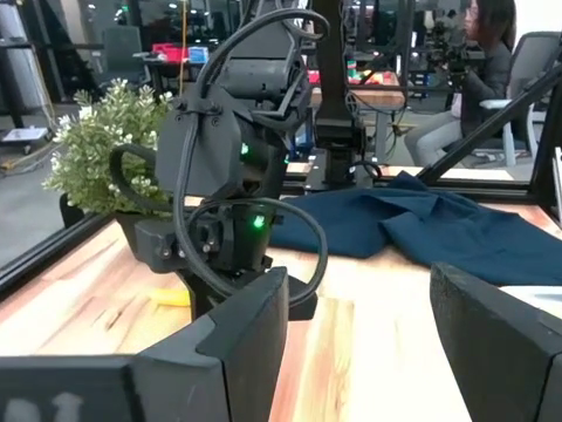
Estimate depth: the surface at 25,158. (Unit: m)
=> 3.78 m
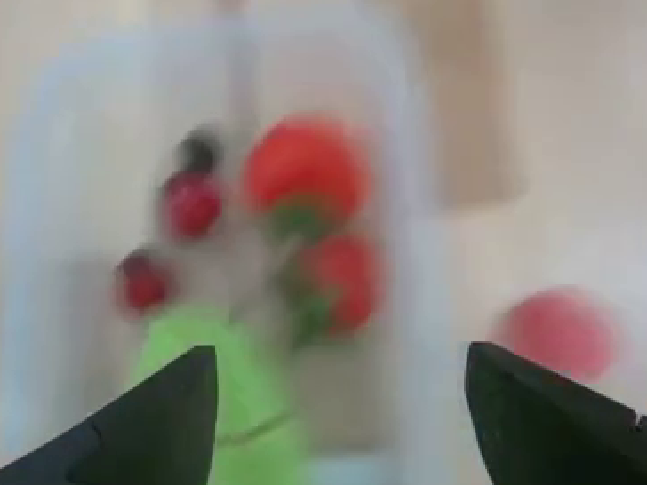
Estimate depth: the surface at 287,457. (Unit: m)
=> 0.16 m
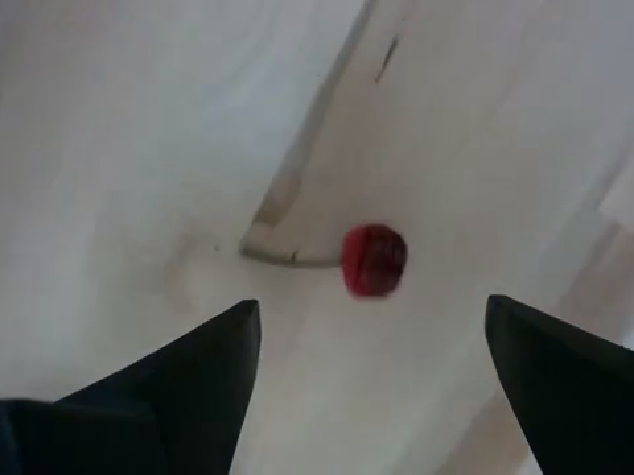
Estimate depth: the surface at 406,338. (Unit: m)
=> 0.15 m
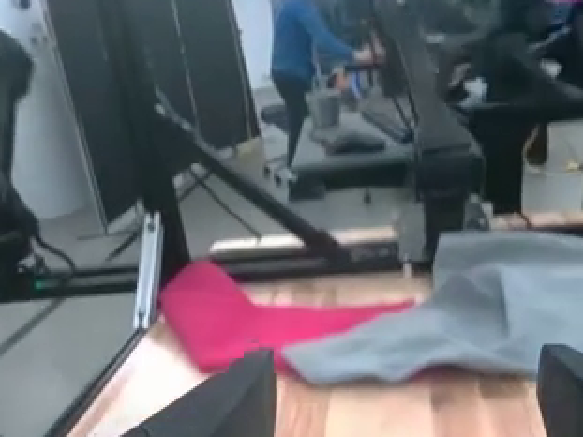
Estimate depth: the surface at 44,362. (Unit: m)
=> 2.63 m
